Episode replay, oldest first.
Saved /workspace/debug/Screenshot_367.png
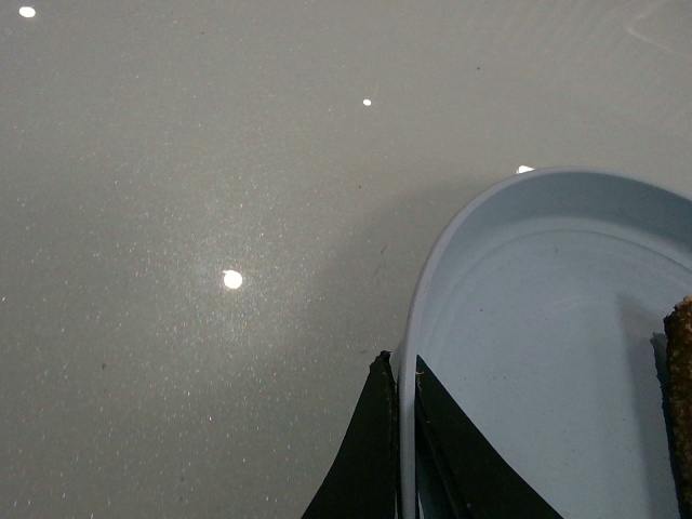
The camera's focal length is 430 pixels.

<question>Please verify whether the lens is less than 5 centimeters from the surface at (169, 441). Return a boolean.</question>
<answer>false</answer>
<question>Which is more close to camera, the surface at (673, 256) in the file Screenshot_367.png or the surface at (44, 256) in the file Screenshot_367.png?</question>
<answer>the surface at (44, 256) in the file Screenshot_367.png</answer>
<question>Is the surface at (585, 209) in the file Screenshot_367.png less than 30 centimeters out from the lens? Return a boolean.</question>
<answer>true</answer>
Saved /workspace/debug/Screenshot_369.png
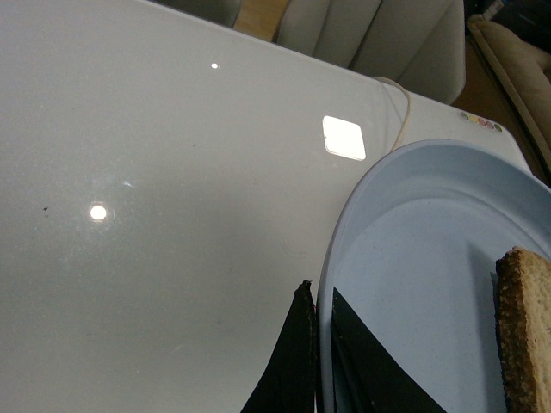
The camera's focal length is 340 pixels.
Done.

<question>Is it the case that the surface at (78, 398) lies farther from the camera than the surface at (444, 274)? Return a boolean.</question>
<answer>true</answer>
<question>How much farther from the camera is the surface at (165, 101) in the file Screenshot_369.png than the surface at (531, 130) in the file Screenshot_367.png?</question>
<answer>26.1 centimeters</answer>
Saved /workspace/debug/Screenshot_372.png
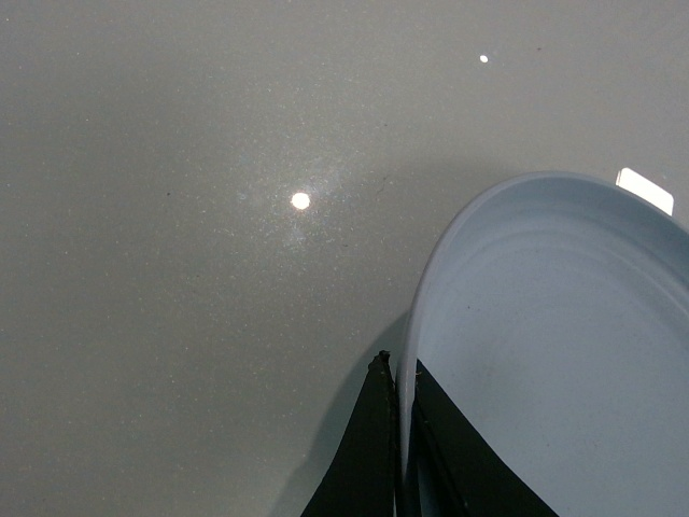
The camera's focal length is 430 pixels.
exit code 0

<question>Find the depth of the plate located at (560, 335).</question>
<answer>14.6 centimeters</answer>
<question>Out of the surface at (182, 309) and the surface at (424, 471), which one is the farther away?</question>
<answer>the surface at (182, 309)</answer>
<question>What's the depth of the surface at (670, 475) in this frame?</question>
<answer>13.6 centimeters</answer>
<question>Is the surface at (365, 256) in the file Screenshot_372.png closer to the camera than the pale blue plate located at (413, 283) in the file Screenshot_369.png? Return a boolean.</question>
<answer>false</answer>
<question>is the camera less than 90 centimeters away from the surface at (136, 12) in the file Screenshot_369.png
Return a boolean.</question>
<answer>true</answer>
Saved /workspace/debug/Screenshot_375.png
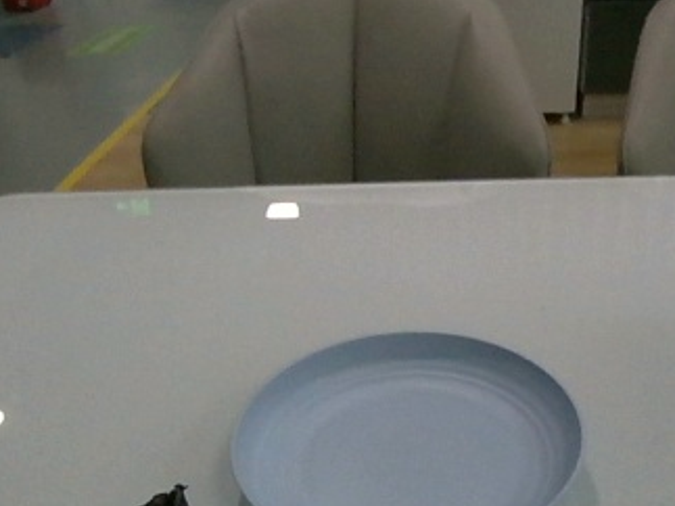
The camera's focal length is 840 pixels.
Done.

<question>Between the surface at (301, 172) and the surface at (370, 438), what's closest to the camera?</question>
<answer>the surface at (370, 438)</answer>
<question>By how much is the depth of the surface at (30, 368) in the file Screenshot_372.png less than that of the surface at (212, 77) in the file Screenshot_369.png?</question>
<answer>38.7 centimeters</answer>
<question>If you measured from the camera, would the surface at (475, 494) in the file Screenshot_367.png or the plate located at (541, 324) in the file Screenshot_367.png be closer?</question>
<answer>the surface at (475, 494) in the file Screenshot_367.png</answer>
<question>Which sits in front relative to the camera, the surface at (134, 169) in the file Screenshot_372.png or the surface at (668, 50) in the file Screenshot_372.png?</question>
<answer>the surface at (134, 169) in the file Screenshot_372.png</answer>
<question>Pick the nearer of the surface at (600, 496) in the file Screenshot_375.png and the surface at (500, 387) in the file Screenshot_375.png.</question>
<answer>the surface at (600, 496) in the file Screenshot_375.png</answer>
